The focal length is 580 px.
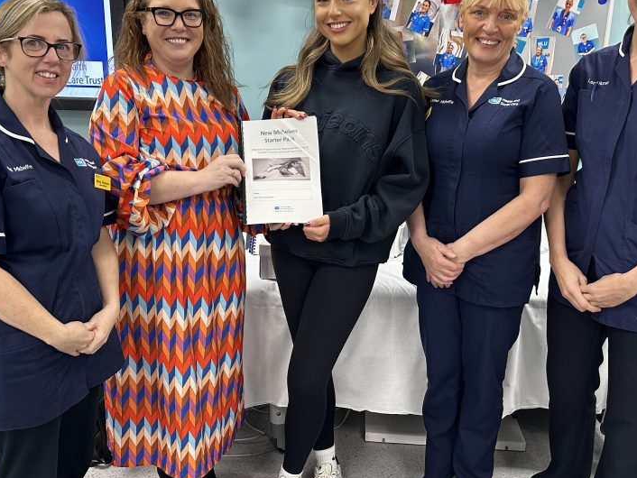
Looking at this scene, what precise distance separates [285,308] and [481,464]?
2.52 ft

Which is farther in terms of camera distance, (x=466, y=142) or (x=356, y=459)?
(x=356, y=459)

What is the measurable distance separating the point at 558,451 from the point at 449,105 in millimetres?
1119

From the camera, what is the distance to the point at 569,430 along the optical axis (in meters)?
1.72

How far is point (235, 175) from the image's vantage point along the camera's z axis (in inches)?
58.5

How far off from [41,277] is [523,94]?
1216 mm

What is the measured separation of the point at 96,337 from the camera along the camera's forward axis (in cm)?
126

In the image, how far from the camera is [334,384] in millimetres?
2089

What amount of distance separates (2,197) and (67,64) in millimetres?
306

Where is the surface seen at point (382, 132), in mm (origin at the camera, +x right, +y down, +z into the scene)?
(167, -281, 1502)

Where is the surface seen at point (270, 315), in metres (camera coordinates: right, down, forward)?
(-0.17, 0.27, 2.04)

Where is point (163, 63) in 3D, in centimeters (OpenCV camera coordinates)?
(-40, -45, 148)

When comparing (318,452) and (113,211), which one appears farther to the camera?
(318,452)

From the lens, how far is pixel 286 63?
2.74m

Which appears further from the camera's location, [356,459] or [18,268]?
[356,459]

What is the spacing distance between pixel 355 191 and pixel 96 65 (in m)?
1.71

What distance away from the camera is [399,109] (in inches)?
59.5

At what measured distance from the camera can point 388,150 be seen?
1.51m

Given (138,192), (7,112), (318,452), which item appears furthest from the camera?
(318,452)

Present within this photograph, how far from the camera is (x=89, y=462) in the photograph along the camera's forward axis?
146cm

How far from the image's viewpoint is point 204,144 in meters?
1.51

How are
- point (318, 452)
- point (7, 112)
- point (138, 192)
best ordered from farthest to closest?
point (318, 452) → point (138, 192) → point (7, 112)

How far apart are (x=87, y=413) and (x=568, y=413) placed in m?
1.33
